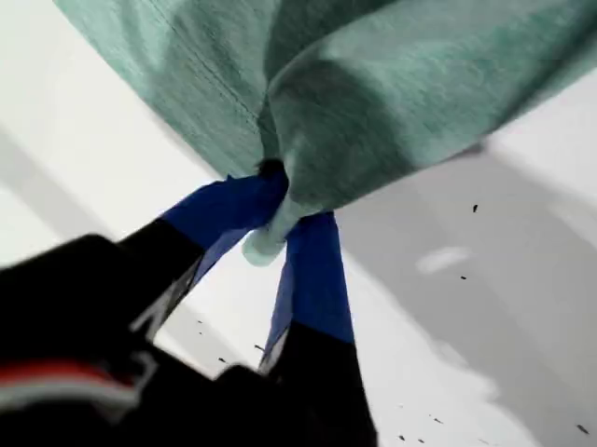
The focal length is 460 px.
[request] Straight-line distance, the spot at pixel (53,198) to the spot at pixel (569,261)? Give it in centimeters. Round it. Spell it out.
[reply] Twenty-one centimetres
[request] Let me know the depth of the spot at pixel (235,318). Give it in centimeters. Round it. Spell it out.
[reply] Twenty-two centimetres
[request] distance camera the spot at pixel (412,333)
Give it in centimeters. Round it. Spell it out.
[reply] Eighteen centimetres
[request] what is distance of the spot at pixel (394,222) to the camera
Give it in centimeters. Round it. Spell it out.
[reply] Fifteen centimetres
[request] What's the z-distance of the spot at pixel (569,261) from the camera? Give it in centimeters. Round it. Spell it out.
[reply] Fourteen centimetres
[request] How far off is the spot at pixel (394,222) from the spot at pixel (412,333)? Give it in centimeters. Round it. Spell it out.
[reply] Five centimetres
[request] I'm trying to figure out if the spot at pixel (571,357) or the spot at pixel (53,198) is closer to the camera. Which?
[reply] The spot at pixel (571,357)
